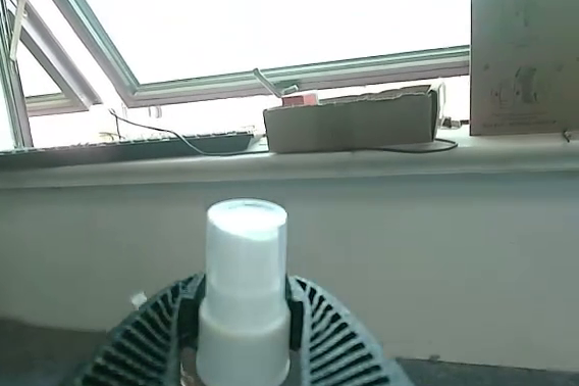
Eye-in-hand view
From the lens, the sill is about 42.3 cm away.
The real width of the cardboard box @ (399, 116) is roughly 5.2 cm.
Based on the photo, the length of the cardboard box @ (399, 116) is estimated at 17.6 cm.
From where the picture was taken, the cardboard box @ (399, 116) is about 45.0 cm away.
